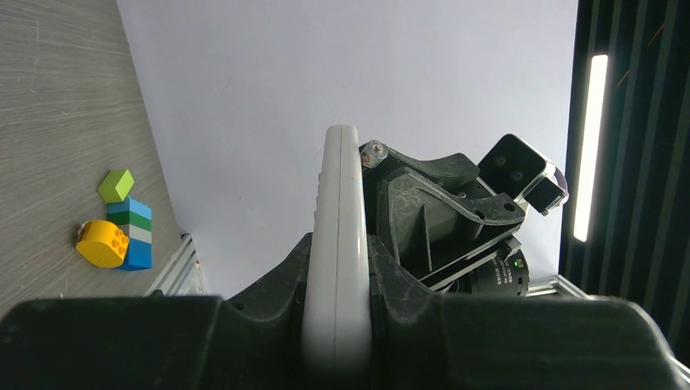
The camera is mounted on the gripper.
Query: If the green block at <140, 223> gets towed away from the middle of the image, which side goes last, left or right?
Result: right
Query: The green block at <140, 223> never gets reached by a sideways scan starting at the image centre if the scan goes which way, left or right?
Result: right
Query: In a list sorted by decreasing x-coordinate, would an object exactly at the image centre come before or after the lime-green block at <115, 186>?
Result: before
